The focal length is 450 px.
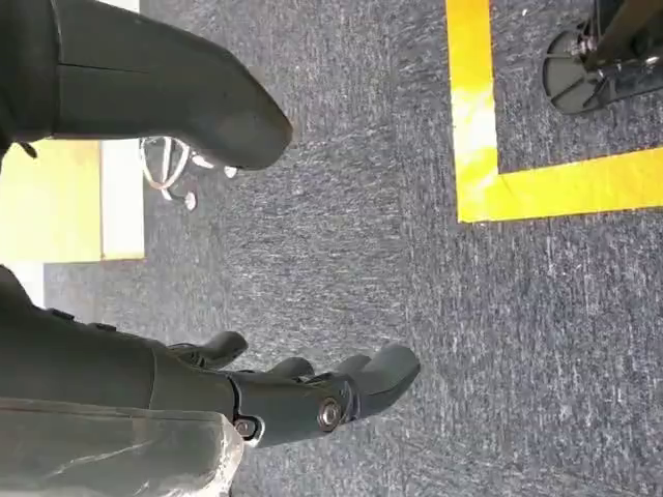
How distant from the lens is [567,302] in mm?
524

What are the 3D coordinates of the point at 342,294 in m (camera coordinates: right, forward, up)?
(0.016, 0.755, -0.077)

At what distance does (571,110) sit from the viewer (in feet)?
1.688

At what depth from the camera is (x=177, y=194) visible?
1112mm

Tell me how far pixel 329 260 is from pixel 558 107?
1.312 feet

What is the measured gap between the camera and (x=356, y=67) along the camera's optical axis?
2.374ft

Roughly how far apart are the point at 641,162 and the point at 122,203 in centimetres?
118.5

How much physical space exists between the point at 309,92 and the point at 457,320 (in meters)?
0.466

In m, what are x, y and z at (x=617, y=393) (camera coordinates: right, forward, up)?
(0.298, 0.494, -0.153)

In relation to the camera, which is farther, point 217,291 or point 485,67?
point 217,291

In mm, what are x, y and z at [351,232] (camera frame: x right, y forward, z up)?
(31, 738, 26)

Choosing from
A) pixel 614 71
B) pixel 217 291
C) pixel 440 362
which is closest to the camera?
pixel 614 71

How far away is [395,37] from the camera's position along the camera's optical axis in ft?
2.213

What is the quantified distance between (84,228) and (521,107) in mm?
1160

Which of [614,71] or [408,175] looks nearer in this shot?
[614,71]

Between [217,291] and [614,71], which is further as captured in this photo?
[217,291]

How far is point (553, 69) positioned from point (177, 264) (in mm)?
913

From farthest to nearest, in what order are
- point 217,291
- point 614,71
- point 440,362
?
point 217,291 > point 440,362 > point 614,71

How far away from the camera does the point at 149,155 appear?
3.745 ft

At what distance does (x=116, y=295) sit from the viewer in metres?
1.409

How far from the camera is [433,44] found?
63.3 cm

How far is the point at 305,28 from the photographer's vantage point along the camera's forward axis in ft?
2.631

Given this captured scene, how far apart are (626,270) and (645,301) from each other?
3.5 cm
